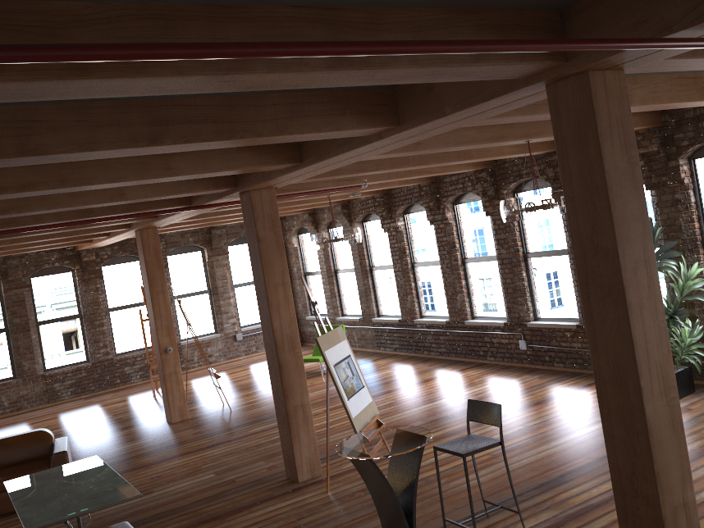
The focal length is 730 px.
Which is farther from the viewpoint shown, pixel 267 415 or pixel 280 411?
pixel 267 415

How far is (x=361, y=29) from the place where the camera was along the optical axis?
3013 millimetres

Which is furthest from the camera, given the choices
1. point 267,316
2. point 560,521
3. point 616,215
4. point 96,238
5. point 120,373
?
point 120,373

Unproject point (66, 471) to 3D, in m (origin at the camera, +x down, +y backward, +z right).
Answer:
(2.10, -7.38, -2.90)

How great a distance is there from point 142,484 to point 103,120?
575 centimetres

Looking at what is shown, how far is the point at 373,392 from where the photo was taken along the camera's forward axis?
11.3 meters

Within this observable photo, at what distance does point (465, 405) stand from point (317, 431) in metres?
1.96

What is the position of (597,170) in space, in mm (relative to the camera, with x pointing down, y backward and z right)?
(-480, -3761, 1263)

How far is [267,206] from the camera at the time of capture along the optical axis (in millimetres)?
7577

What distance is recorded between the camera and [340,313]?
16.3 m

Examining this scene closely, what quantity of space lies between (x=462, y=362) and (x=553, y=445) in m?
4.95

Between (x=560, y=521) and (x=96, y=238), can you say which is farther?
(x=96, y=238)

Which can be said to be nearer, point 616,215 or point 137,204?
point 616,215

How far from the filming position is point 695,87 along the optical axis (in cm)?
659

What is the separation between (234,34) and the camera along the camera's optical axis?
8.91ft

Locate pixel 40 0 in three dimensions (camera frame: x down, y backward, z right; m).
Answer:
(-0.88, -2.36, -1.03)

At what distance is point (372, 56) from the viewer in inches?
119

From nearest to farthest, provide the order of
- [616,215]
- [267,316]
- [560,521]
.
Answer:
[616,215] → [560,521] → [267,316]

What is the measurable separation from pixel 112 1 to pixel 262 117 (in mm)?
1920

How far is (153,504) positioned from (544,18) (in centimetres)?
632

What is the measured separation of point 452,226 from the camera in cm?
1244

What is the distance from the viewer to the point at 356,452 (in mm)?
5209

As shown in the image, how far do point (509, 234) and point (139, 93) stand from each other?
29.7 feet
